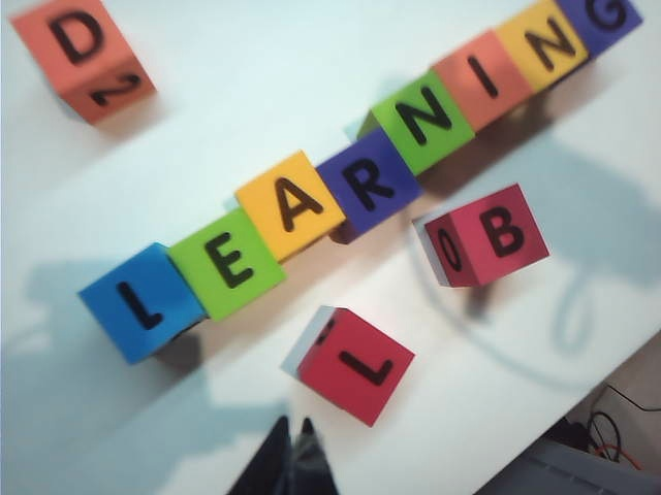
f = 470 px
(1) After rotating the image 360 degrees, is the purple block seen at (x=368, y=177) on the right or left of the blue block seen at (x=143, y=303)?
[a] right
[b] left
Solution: a
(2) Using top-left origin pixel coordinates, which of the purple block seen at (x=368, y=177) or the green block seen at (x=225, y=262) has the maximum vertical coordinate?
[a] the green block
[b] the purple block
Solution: a
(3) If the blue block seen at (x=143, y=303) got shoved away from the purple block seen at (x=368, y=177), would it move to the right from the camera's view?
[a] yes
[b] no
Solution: b
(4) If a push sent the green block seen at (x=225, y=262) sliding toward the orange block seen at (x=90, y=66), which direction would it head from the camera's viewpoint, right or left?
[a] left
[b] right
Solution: a
